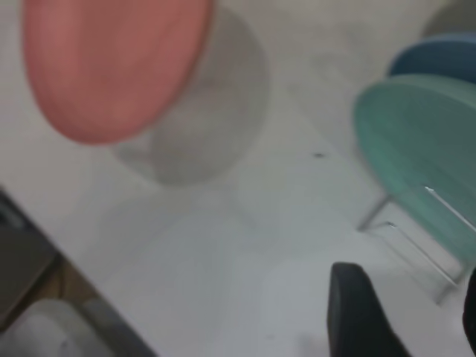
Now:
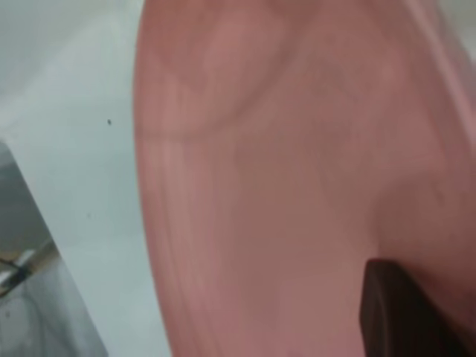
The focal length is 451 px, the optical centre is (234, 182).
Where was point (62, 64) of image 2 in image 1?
[36, 117]
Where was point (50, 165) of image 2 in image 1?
[40, 189]
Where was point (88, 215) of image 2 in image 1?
[77, 215]
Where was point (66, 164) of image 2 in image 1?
[52, 185]
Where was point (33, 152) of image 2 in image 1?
[23, 183]
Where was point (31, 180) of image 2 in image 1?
[25, 203]
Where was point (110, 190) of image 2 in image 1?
[91, 194]
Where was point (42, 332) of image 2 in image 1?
out of view
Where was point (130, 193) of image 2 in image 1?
[107, 192]
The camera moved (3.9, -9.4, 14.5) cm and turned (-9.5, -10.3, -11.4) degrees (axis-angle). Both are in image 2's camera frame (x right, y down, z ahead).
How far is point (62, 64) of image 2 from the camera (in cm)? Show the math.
In image 1: (36, 117)
Lens distortion: small
Corrected for the turn = (36, 117) rotated by (9.5, 10.3, 11.4) degrees = (143, 14)
Parallax in x = 143 - 62 = 81 px
Pixels from centre = 143 - 234 = -91 px
Depth = (focal length · move right - pixels from centre · move ahead) / parallax = (451 · 3.9 - (-91) · 14.5) / 81 = (1758.9 - (-1319.5)) / 81 = 3078.4 / 81 = 38.0 cm
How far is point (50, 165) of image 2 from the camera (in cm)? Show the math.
In image 1: (40, 189)
Lens distortion: small
Corrected for the turn = (40, 189) rotated by (9.5, 10.3, 11.4) degrees = (137, 86)
Parallax in x = 137 - 50 = 87 px
Pixels from centre = 137 - 234 = -97 px
Depth = (focal length · move right - pixels from centre · move ahead) / parallax = (451 · 3.9 - (-97) · 14.5) / 87 = (1758.9 - (-1406.5)) / 87 = 3165.4 / 87 = 36.4 cm
